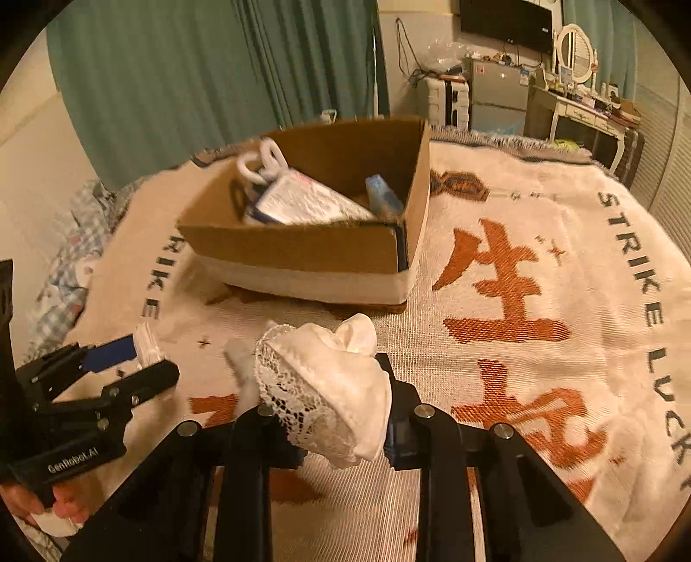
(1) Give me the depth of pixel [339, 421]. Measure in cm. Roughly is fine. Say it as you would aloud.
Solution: seven centimetres
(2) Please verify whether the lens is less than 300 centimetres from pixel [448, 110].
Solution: yes
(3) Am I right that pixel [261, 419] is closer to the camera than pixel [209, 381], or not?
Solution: yes
